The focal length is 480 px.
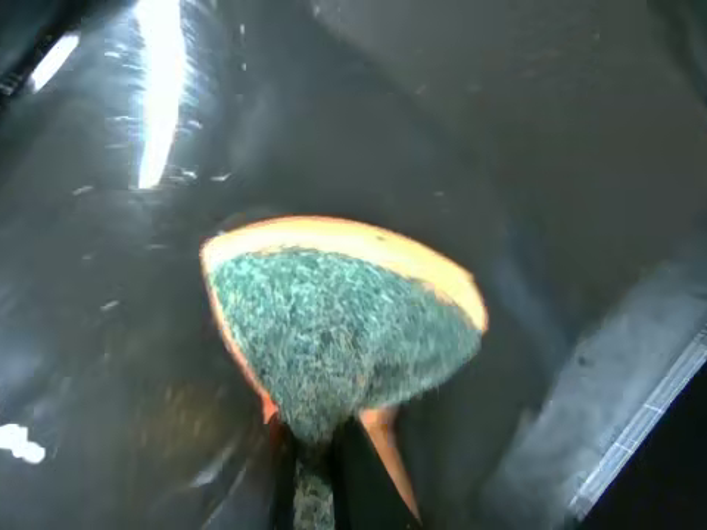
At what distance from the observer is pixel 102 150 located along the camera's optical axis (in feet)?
0.323

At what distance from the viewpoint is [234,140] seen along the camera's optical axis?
0.105 m

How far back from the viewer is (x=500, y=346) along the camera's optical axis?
0.123 meters

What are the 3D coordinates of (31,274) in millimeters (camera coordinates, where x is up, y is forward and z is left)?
(-2, 97, 69)

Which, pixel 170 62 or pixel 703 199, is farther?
pixel 703 199

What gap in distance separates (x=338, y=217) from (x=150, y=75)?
51mm

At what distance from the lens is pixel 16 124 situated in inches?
3.70

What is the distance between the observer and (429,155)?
11.5cm

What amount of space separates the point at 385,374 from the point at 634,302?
8.1 centimetres

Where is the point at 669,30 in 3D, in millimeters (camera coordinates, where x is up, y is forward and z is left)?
(60, 127, -80)

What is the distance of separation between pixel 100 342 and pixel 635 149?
0.139m

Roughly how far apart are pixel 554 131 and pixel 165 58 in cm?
9.4

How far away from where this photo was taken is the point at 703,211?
0.133 meters

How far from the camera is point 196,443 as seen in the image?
0.107 meters

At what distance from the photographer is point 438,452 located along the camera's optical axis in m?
0.121

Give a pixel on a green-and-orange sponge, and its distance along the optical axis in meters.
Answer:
(338, 331), 0.084 meters

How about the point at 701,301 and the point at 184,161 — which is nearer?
the point at 184,161
